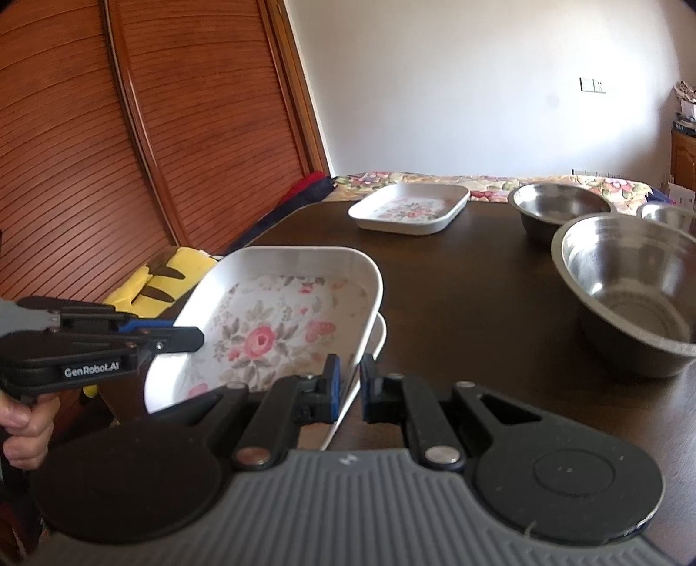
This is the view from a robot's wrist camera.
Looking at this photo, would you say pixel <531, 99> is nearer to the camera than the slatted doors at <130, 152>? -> no
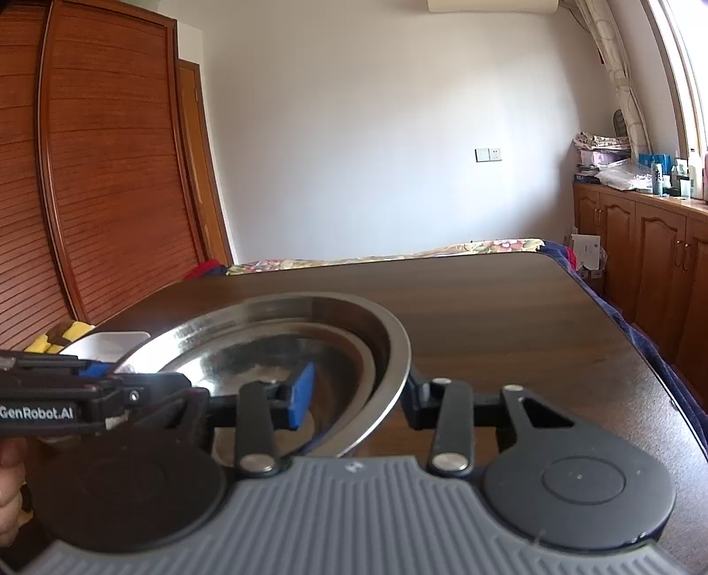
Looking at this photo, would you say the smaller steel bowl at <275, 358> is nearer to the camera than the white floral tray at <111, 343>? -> yes
